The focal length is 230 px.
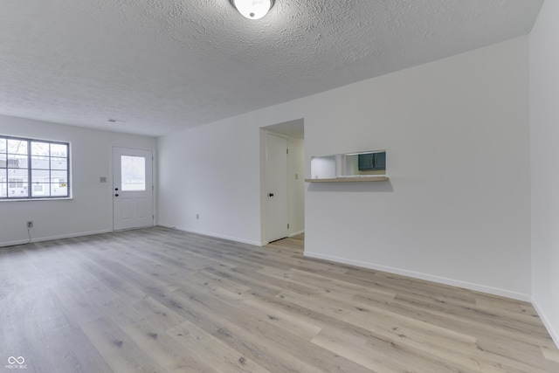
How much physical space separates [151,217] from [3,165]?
9.83 feet

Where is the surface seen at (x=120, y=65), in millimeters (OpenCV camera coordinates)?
(-1794, -1374, 2652)

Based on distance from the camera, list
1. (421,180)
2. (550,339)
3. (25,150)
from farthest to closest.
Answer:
1. (25,150)
2. (421,180)
3. (550,339)

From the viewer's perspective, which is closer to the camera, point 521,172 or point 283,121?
point 521,172

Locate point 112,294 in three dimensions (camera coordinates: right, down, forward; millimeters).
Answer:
(-1770, 1146, 2480)

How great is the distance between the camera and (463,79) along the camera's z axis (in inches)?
98.0

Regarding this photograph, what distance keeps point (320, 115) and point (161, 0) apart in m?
2.38

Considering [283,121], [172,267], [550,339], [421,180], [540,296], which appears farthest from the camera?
[283,121]

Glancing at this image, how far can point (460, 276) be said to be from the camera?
2.53 m

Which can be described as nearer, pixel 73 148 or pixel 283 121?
pixel 283 121

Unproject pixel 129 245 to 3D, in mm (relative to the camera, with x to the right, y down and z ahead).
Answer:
(-2891, 1129, 4523)

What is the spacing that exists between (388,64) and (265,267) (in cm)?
297

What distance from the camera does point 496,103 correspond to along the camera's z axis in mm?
2336

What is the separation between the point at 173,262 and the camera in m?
3.49

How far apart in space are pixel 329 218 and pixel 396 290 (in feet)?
4.17

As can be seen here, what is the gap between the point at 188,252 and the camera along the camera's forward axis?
156 inches

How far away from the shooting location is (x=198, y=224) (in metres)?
5.52

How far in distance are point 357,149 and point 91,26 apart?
10.1 ft

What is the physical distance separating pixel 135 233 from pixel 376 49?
599 cm

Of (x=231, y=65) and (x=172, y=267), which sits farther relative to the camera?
(x=172, y=267)

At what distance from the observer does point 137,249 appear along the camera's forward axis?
421cm

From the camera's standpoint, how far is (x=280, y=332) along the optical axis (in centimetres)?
183

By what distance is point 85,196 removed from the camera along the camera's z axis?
5.46 m
